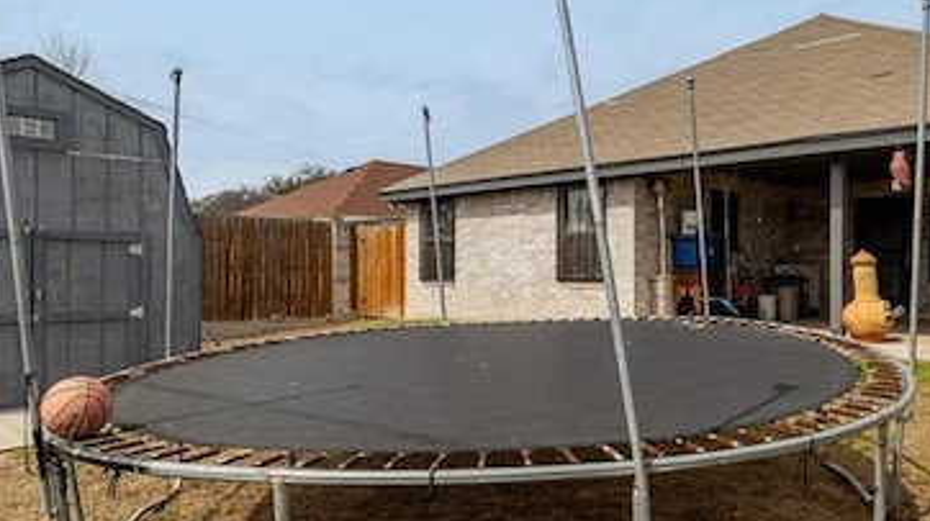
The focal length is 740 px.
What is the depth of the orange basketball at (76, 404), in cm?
227.1
